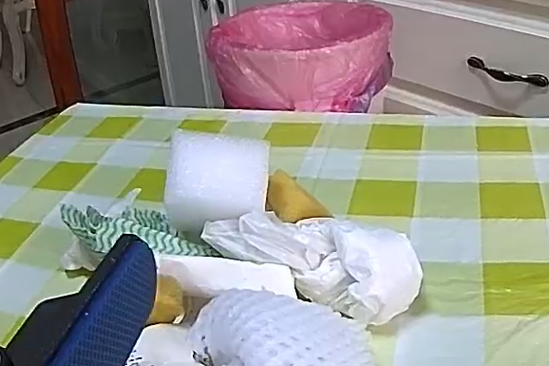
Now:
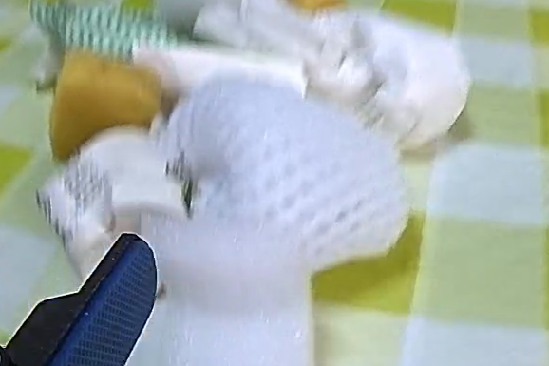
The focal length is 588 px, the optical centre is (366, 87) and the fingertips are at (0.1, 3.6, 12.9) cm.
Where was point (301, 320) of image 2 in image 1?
out of view
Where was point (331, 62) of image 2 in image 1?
[312, 263]
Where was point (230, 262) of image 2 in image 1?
out of view
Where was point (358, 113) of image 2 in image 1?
[335, 303]
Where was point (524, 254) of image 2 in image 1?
out of view
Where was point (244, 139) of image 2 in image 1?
[252, 341]
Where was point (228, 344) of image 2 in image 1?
out of view
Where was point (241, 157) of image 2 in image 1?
[251, 355]
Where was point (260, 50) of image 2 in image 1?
[256, 259]
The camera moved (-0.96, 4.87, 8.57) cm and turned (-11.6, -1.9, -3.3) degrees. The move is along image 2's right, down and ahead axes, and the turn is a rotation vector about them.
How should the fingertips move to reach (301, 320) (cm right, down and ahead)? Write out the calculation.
Same point in image 1: out of view, so can't triangulate
Depth ~ 19.2 cm
Right of the camera ~ -2.3 cm
Down from the camera ~ 8.1 cm
From the fingertips = (right, down, depth) - fingertips = (-2.3, 8.1, 19.2) - (0.1, 3.6, 12.9) = (-2.4, 4.5, 6.3) cm
Between the fingers? no
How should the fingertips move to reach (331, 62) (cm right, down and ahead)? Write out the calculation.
Same point in image 1: (312, 263)
Lens distortion: too large to triangulate
Depth ~ 30.3 cm
Right of the camera = (x - centre x) * depth / focal length = (331 - 366) * 30.3 / 588 = -1.8 cm
Down from the camera = (y - centre y) * depth / focal length = (62 - 87) * 30.3 / 588 = -1.3 cm
From the fingertips = (right, down, depth) - fingertips = (-1.8, -1.3, 30.3) - (0.1, 3.6, 12.9) = (-1.9, -4.9, 17.4) cm
Between the fingers? no
